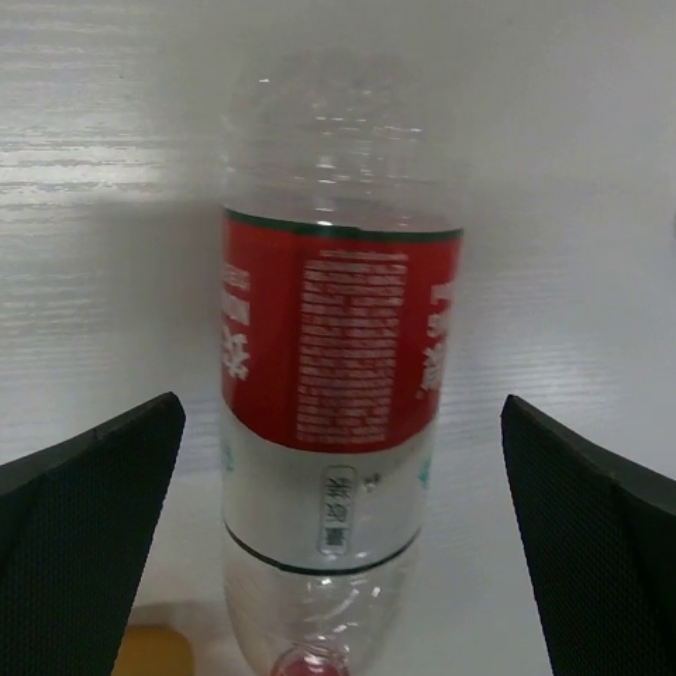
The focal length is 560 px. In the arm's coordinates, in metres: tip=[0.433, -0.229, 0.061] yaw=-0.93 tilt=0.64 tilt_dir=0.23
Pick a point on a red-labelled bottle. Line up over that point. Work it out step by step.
Red-labelled bottle: at (340, 352)
Spot straight below the gripper: (338, 405)
Offset right in the image ~ -0.005 m
Offset up in the image ~ 0.023 m
Image right, in the arm's axes = (cos(yaw), sin(yaw)) = (cos(-0.93), sin(-0.93)) = (0.598, -0.802)
Image up, in the arm's axes = (-sin(yaw), cos(yaw)) = (0.802, 0.598)
Move = offset right * image right + offset up * image up = -0.005 * (0.598, -0.802) + 0.023 * (0.802, 0.598) = (0.015, 0.018) m
New position = tip + move = (0.433, -0.229) + (0.015, 0.018) = (0.448, -0.211) m
Distance to move = sqrt(0.015**2 + 0.018**2) = 0.023 m
Lined up to begin with (within 0.02 m)? 0.023 >= 0.02, so no
